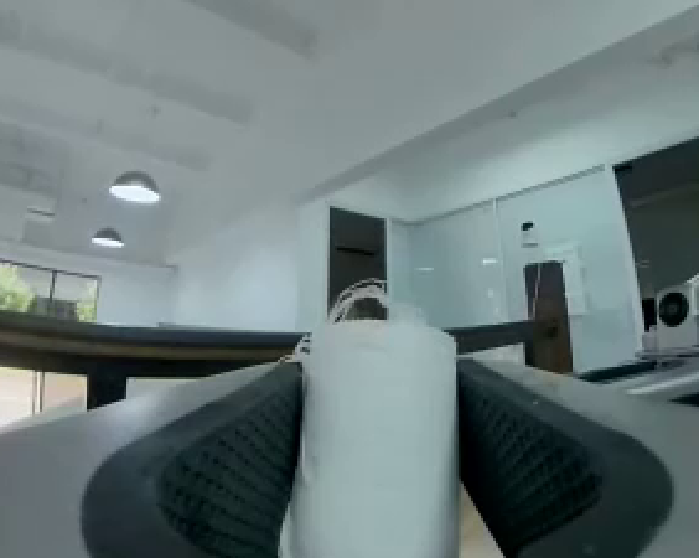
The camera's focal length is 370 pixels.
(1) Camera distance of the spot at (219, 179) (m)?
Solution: roughly 6.249 metres
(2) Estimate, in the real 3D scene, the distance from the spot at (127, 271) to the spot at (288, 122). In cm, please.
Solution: roughly 559.2 centimetres
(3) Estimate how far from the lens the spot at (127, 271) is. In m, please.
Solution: roughly 7.854 metres
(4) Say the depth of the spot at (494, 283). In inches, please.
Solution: roughly 197.7 inches
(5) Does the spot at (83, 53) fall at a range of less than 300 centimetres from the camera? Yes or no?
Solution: no
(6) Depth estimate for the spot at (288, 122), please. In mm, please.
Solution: roughly 4594 millimetres
